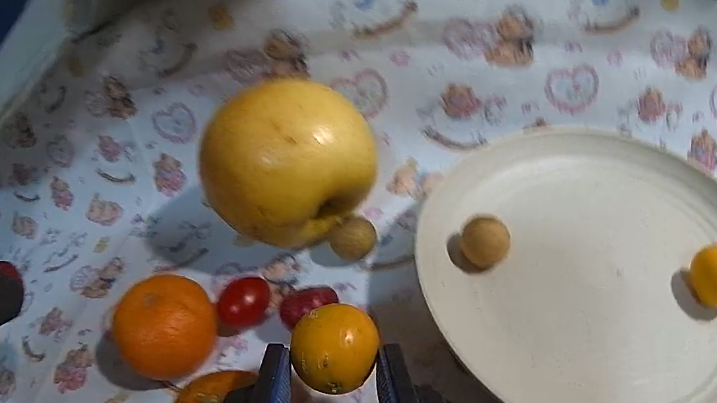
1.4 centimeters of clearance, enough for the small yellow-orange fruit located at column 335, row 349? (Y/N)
N
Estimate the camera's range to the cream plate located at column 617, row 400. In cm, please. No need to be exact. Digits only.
12
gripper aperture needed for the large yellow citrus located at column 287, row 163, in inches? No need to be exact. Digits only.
3
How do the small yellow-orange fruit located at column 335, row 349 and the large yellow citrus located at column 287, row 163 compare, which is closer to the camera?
small yellow-orange fruit
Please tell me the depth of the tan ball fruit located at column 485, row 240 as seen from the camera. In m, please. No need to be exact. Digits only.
0.17
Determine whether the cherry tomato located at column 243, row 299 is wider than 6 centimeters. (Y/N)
N
